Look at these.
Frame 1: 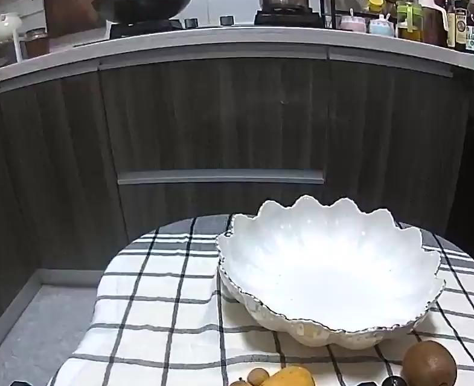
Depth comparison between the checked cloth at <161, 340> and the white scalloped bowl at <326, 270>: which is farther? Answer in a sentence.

Between the checked cloth at <161, 340> and the white scalloped bowl at <326, 270>, the object deeper in the scene is the white scalloped bowl.

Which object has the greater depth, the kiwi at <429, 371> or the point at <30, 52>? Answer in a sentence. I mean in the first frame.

Between the point at <30, 52> and the kiwi at <429, 371>, the one that lies farther from the camera is the point at <30, 52>.

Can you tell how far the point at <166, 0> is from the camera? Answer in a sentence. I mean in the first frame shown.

From where the picture was taken, the point at <166, 0> is about 102.8 cm away.

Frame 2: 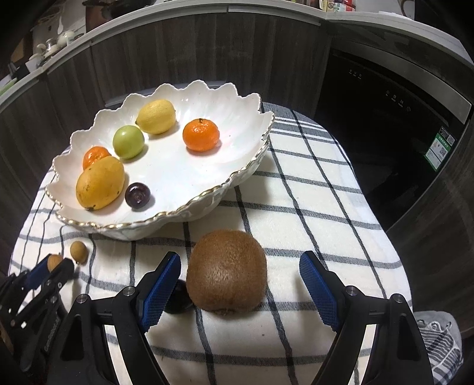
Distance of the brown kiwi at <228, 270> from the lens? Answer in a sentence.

The z-distance from the camera to the brown kiwi at <228, 270> is 10.3 cm.

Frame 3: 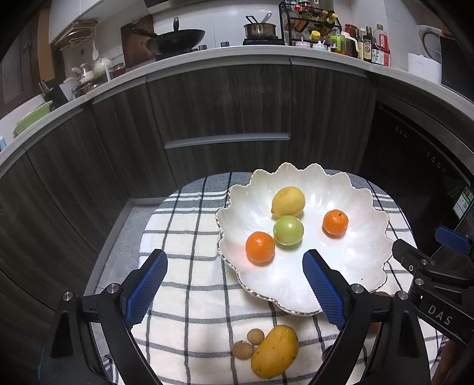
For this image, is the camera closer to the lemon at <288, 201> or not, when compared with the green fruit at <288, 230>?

No

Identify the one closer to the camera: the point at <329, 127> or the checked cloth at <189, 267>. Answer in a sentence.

In the depth comparison of the point at <329, 127> and the checked cloth at <189, 267>, the closer one is the checked cloth at <189, 267>.

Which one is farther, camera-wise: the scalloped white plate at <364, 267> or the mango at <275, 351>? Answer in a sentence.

Measured from the camera, the farther of the scalloped white plate at <364, 267> and the mango at <275, 351> is the scalloped white plate.

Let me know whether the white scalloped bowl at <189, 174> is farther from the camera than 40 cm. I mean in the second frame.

No

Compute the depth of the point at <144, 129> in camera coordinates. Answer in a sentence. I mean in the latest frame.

From the lens, the point at <144, 129> is about 73.7 cm away.

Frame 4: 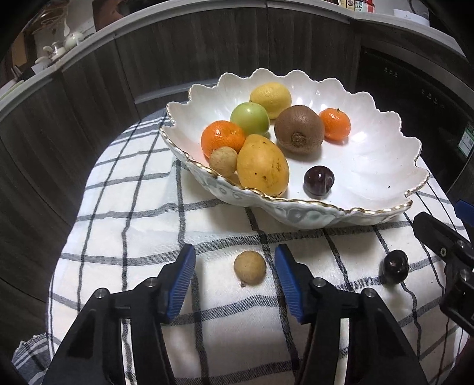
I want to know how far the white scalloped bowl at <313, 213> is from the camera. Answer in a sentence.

The distance between the camera and the white scalloped bowl at <313, 213> comes out to 8.1 cm.

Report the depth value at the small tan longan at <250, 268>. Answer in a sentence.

From the lens, the small tan longan at <250, 268> is about 11.3 cm away.

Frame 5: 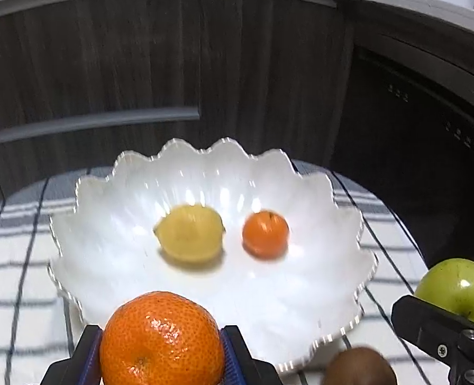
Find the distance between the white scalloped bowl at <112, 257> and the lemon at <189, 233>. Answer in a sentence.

Measured in 3D, the distance from the white scalloped bowl at <112, 257> to the lemon at <189, 233> is 8.4 cm.

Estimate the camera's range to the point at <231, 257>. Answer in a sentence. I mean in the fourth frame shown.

From the lens, the point at <231, 257> is about 13.5 cm away.

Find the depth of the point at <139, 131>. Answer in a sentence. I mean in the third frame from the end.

The z-distance from the camera to the point at <139, 131> is 74.2 cm.

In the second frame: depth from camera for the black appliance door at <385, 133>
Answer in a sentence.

Relative to the camera, the black appliance door at <385, 133> sits at a depth of 33.3 cm.

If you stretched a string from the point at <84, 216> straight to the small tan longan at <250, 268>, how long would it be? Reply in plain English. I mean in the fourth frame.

Straight-line distance, the point at <84, 216> to the small tan longan at <250, 268>: 20.7 cm.

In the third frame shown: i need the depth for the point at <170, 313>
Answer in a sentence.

Seen from the camera, the point at <170, 313> lies at a depth of 22.1 cm.

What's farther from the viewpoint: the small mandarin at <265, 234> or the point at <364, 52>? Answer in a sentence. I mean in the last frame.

Of the small mandarin at <265, 234> and the point at <364, 52>, the one sitting further away is the point at <364, 52>.

